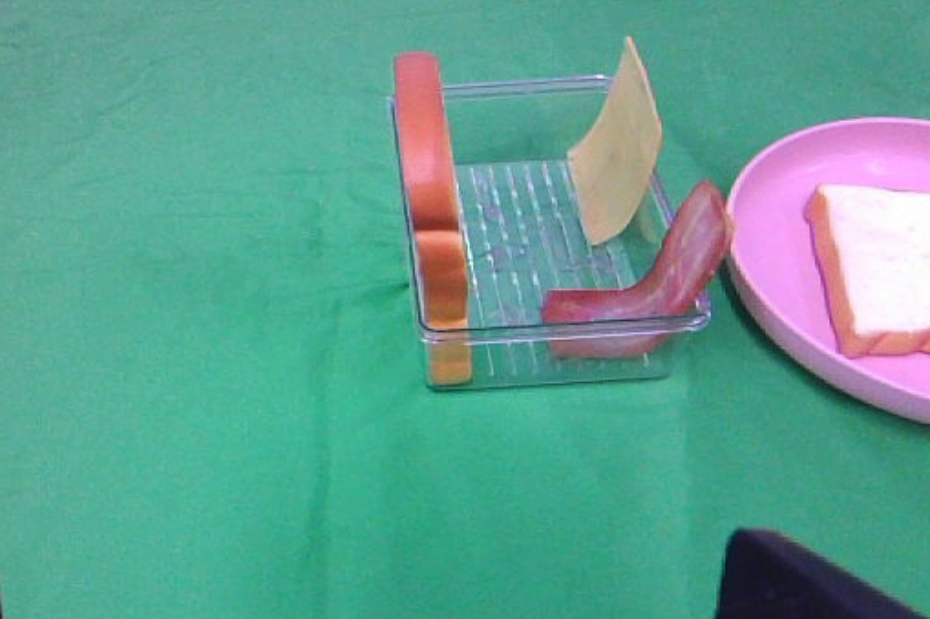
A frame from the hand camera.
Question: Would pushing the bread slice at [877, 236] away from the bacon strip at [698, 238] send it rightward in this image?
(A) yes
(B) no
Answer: A

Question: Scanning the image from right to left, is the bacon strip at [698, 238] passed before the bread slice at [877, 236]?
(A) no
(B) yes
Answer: A

